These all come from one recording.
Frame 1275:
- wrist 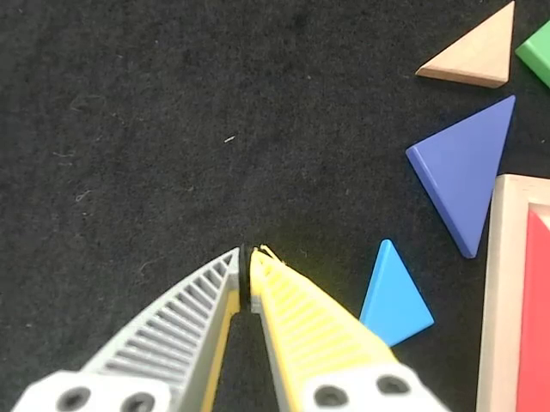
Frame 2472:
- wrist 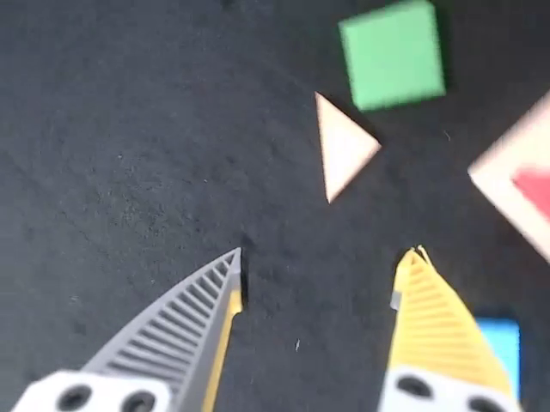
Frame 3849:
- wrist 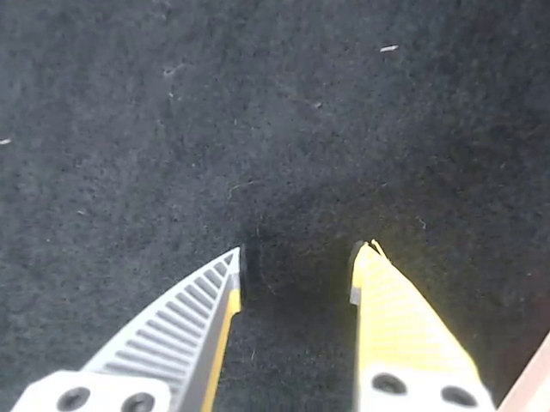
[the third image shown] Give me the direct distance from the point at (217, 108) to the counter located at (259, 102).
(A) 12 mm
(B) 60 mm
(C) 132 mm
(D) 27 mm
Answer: A
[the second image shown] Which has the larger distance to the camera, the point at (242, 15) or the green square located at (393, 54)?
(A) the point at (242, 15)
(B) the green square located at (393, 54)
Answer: A
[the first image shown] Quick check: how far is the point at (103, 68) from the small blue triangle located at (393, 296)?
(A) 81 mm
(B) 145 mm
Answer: B
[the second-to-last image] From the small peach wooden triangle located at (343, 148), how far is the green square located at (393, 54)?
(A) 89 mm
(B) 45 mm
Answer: B
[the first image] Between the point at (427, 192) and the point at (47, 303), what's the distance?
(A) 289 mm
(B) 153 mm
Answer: B
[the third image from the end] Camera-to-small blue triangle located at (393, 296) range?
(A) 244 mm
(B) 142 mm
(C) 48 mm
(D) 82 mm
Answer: B
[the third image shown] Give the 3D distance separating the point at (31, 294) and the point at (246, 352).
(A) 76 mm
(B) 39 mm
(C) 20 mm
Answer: A
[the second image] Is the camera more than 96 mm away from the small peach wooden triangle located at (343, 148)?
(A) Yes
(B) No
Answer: A
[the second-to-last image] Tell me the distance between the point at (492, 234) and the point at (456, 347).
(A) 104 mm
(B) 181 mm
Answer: A
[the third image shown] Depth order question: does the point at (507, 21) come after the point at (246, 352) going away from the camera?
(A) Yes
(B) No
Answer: B
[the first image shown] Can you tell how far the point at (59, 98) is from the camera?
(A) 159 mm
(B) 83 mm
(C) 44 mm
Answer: A
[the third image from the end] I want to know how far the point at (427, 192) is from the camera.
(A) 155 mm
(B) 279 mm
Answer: A
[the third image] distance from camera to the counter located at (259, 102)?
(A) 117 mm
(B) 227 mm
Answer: A
